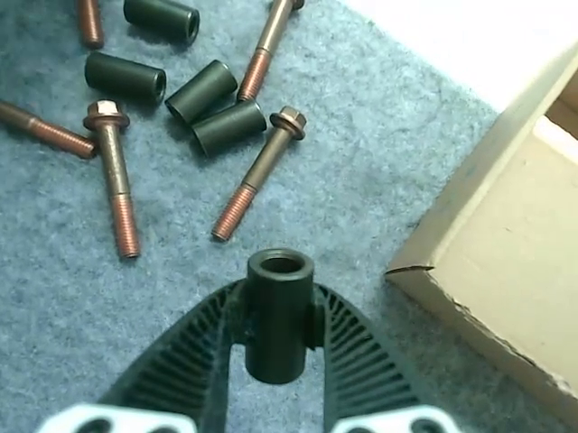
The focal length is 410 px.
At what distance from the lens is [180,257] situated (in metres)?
0.197

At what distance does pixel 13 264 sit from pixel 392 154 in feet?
0.635

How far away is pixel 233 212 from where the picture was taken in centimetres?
19.8

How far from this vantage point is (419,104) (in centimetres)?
23.1

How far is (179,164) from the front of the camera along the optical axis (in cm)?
20.6

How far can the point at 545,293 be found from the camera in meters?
0.216

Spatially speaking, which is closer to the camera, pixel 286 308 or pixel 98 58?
pixel 286 308

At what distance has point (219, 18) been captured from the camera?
0.226 meters

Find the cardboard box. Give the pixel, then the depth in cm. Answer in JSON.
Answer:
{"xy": [506, 271], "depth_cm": 21.5}

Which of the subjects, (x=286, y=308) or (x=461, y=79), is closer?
(x=286, y=308)

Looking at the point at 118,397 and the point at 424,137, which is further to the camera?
the point at 424,137

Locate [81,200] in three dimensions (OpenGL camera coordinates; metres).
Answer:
(-0.105, 0.008, -0.197)

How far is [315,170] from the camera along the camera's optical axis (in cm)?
21.5

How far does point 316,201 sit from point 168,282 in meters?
0.083

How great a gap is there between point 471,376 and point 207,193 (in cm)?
16.0

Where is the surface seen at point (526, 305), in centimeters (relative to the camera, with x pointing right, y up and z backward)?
(11.8, -4.6, -21.3)

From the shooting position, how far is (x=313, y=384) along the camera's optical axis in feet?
0.632

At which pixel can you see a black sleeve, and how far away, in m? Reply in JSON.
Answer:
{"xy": [278, 338], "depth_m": 0.115}

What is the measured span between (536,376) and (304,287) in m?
0.119
